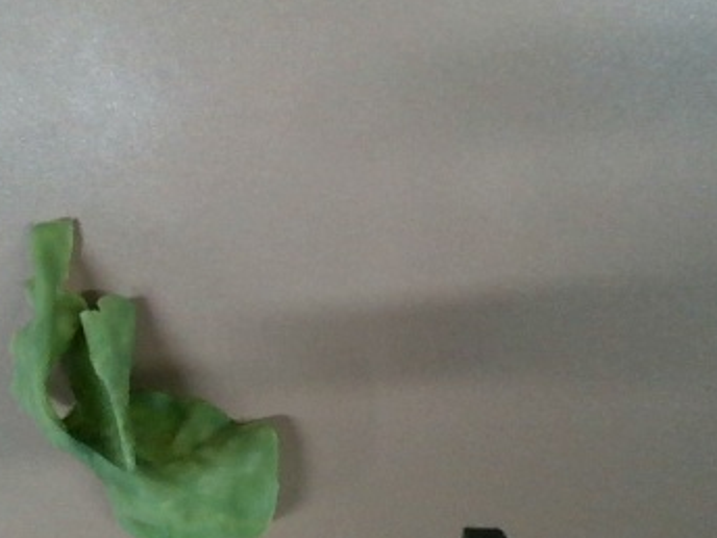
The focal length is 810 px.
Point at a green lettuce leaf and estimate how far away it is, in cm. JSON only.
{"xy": [188, 472], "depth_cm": 26.3}
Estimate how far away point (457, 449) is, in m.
0.290
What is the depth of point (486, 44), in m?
0.261
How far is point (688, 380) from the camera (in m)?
0.278
